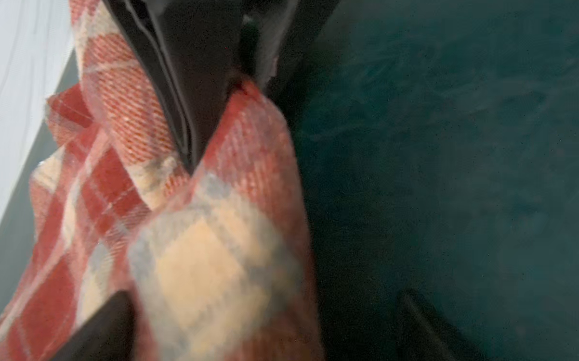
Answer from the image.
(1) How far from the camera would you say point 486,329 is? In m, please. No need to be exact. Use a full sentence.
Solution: In camera coordinates, point 486,329 has a depth of 0.09 m.
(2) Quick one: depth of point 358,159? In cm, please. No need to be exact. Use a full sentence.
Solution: The camera is separated from point 358,159 by 12 cm.
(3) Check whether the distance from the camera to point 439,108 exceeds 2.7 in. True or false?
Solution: True.
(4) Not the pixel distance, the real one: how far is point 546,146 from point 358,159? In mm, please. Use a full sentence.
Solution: Taking depth into account, point 546,146 and point 358,159 are 54 mm apart.
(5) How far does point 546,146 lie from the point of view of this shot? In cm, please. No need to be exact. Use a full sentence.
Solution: The estimated depth of point 546,146 from the camera is 9 cm.
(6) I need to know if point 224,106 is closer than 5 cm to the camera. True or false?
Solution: False.
